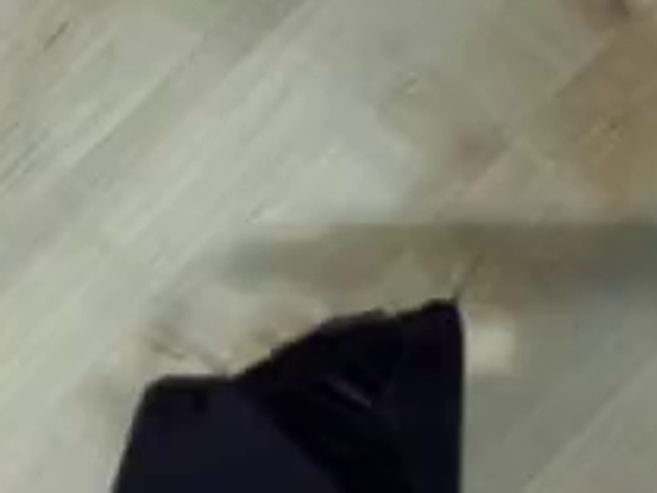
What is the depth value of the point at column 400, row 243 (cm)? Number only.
41.4
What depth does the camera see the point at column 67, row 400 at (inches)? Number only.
16.6
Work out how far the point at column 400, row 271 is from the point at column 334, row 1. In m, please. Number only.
0.103
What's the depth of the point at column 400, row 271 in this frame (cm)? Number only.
41.3
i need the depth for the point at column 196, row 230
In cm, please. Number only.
42.2
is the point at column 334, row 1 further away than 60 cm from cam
no
